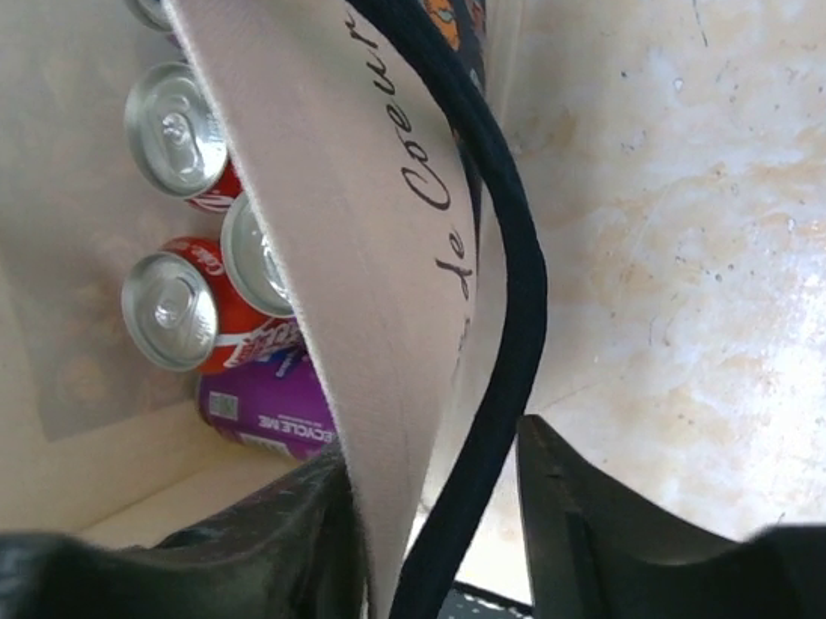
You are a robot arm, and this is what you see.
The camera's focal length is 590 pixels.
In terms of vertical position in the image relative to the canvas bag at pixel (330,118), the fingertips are further down.
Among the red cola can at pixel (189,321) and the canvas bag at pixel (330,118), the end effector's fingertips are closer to the canvas bag.
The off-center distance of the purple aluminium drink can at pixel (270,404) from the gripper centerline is 3.7 in to the left.
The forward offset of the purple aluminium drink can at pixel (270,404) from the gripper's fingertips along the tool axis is 3.4 in.
